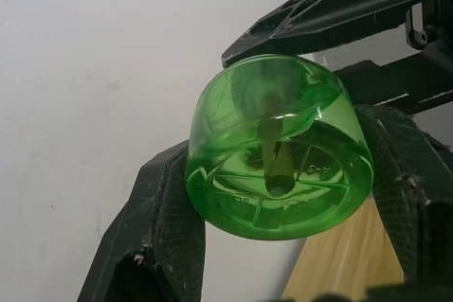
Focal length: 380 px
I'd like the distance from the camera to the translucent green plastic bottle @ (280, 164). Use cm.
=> about 8.3 centimetres
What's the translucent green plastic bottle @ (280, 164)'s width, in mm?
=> about 39 millimetres
